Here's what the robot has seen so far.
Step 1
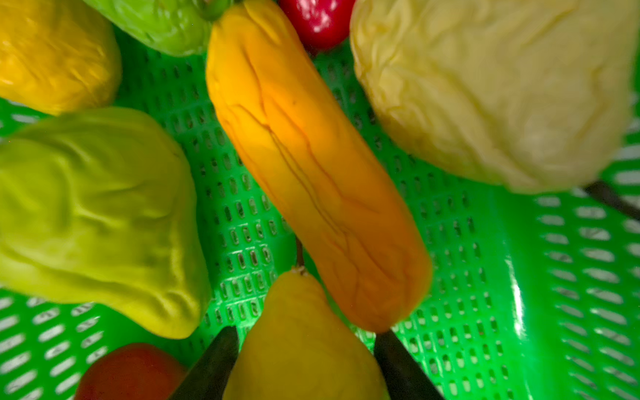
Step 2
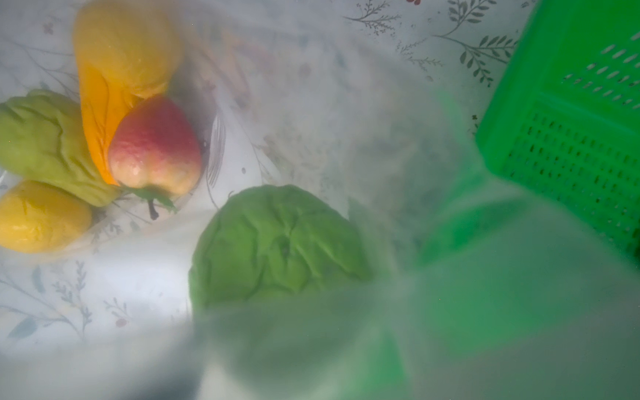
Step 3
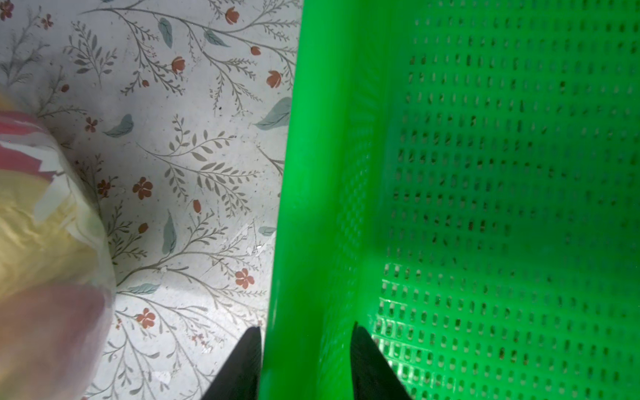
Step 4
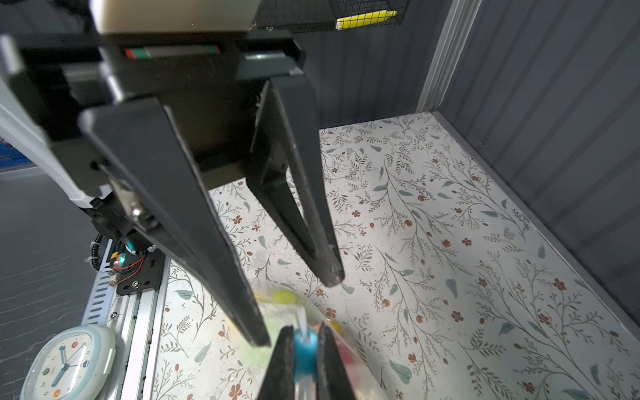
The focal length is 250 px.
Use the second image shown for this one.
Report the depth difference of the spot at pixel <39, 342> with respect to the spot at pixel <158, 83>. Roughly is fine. ~30 millimeters
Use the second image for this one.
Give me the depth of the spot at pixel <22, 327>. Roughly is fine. ~217 millimeters
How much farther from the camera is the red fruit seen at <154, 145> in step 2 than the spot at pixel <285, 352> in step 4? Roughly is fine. 89 millimeters
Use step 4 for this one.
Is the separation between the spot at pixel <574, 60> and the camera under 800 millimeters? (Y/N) Y
